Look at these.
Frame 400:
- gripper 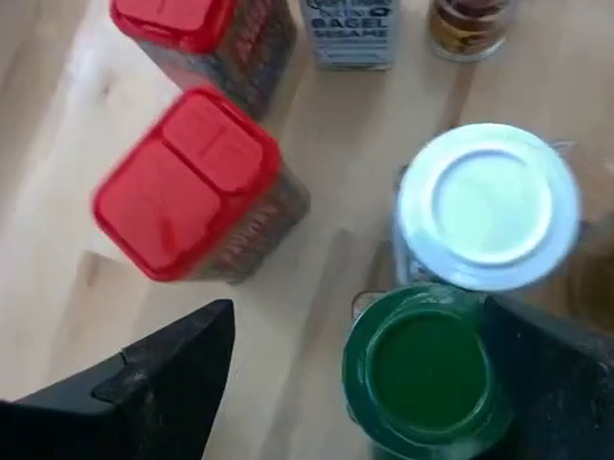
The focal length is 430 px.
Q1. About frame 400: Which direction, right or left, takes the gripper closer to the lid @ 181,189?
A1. Left.

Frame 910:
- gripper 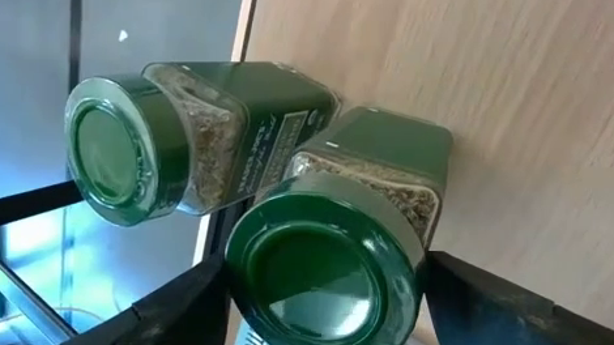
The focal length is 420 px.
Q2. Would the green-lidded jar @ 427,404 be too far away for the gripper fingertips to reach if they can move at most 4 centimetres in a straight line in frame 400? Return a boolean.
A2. False

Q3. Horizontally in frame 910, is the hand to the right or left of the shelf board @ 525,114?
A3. Left.

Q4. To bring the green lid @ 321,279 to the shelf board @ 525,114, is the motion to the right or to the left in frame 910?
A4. Right.

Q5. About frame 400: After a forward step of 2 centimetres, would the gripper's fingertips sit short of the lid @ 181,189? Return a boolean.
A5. True

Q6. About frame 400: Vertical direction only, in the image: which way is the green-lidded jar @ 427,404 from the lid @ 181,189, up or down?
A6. Down.

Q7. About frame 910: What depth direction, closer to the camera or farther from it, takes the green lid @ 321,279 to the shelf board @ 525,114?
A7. Farther.

